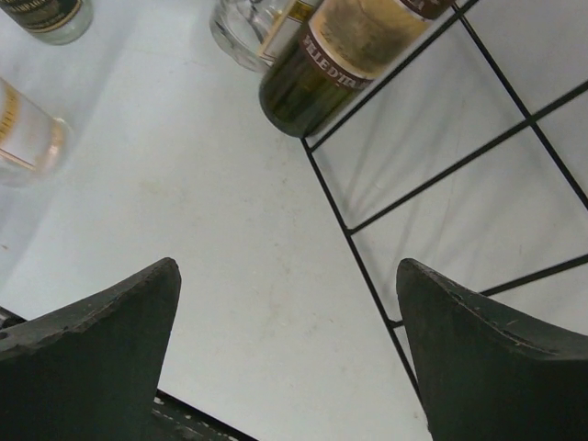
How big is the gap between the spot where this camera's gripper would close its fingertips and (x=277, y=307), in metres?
0.211

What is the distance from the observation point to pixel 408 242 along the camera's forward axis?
0.353 metres

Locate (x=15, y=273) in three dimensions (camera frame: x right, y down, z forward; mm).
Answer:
(-279, 53, 388)

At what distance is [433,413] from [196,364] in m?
0.276

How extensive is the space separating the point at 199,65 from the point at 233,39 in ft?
0.279

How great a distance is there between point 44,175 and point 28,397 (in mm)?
415

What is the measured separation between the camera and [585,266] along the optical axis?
1.084ft

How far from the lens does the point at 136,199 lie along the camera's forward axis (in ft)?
1.289

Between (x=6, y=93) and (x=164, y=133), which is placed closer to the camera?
(x=6, y=93)

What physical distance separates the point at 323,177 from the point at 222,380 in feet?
0.669

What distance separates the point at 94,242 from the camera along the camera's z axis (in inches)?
15.23

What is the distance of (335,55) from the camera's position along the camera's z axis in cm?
28.4

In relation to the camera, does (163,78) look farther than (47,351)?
Yes

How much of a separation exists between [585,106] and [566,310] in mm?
188

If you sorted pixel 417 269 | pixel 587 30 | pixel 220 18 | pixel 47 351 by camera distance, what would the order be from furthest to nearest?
pixel 587 30
pixel 220 18
pixel 417 269
pixel 47 351

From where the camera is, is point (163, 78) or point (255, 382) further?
point (163, 78)

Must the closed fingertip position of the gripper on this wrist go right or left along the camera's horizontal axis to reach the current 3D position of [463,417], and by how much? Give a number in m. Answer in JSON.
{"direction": "right", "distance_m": 0.043}

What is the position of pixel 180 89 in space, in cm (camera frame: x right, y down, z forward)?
(-12.1, -13.9, 41.8)

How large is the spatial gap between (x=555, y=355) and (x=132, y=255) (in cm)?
37.3

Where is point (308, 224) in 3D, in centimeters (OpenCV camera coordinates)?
(1.3, 0.4, 36.6)

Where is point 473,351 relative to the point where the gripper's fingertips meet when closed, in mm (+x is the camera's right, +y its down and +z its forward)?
(42, 11, -62)

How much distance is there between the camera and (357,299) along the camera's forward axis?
1.133 ft

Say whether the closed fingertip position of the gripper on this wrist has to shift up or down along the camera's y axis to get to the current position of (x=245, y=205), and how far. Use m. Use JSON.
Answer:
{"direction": "up", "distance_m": 0.033}

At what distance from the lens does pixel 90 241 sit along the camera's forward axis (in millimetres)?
387

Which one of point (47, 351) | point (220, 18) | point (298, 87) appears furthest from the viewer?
point (220, 18)

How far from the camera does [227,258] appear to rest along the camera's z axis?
14.46 inches

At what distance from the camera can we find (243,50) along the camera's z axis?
353 millimetres
